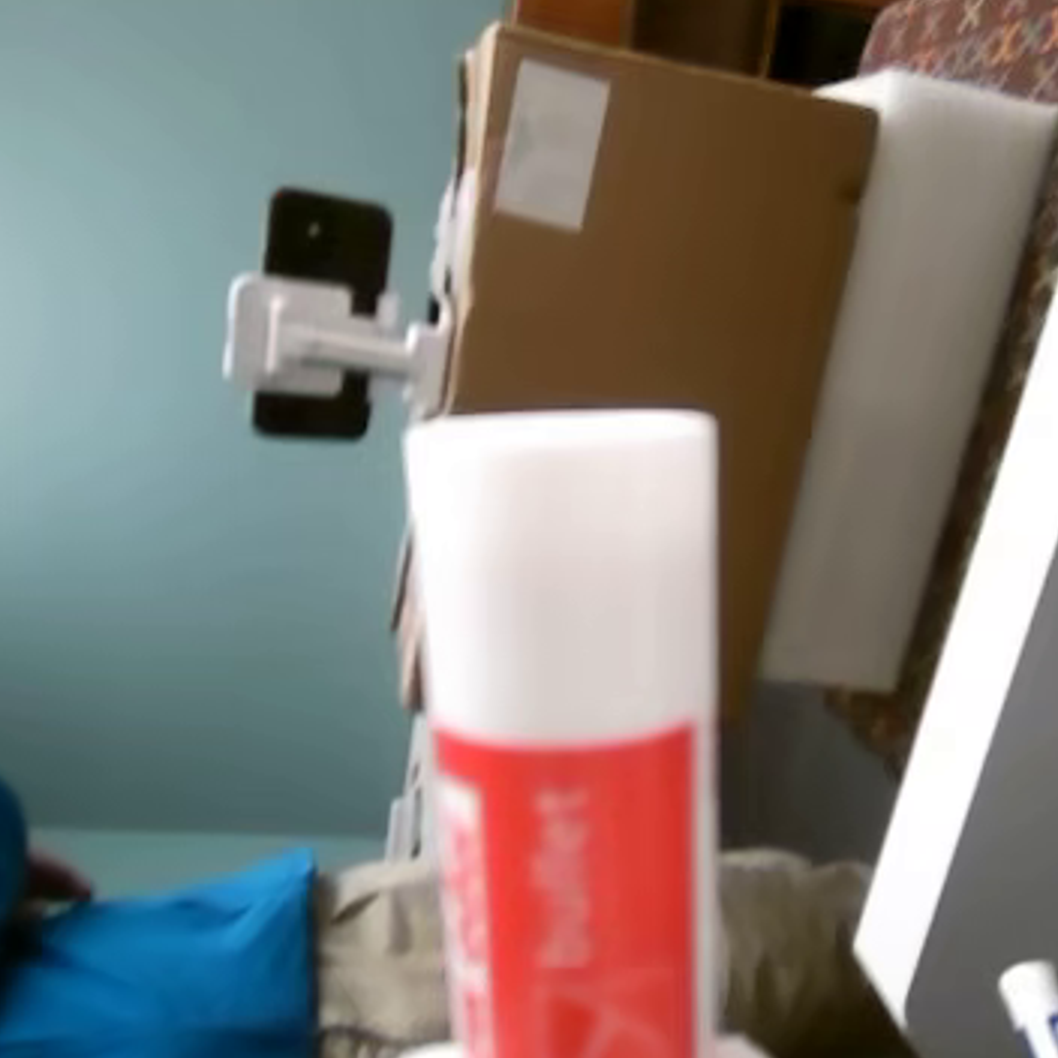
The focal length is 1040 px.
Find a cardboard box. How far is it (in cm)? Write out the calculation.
Pixel: (656, 250)
Edge pixels: (458, 335), (814, 413)
Size in the image = sqrt((814 - 458)^2 + (413 - 335)^2) = 364 px
Physical size ≈ 21.2 cm
Depth = focal length * physical size / size in the image = 1040 * 21.2 / 364 = 60.6 cm
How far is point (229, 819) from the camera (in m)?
3.062
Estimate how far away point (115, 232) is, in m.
2.427
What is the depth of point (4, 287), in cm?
242.9
